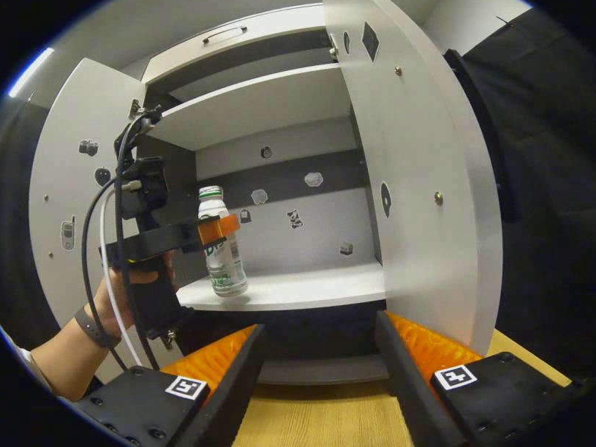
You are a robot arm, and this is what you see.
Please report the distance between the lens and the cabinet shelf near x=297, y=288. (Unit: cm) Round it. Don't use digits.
Forty-six centimetres
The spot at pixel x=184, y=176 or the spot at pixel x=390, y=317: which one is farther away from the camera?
The spot at pixel x=184, y=176
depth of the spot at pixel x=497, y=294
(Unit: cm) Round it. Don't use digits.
Eight centimetres
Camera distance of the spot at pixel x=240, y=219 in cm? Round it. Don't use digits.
Seventy centimetres
